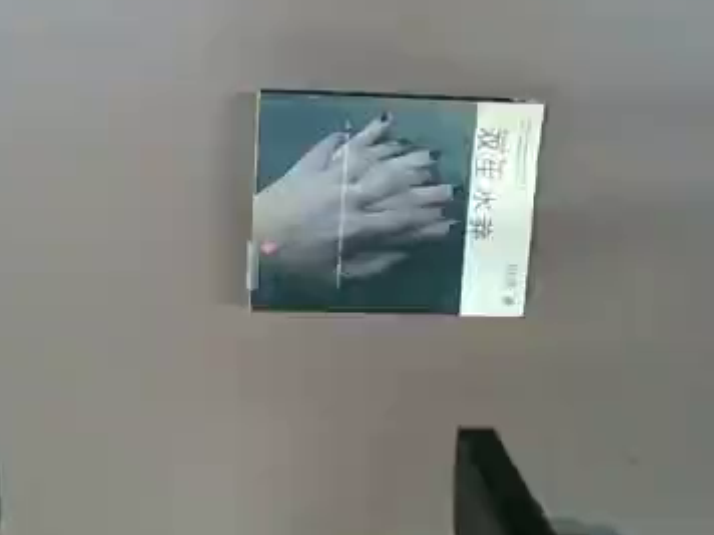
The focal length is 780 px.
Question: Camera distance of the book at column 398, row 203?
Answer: roughly 57.7 cm

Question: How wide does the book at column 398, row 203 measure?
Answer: roughly 20.9 cm

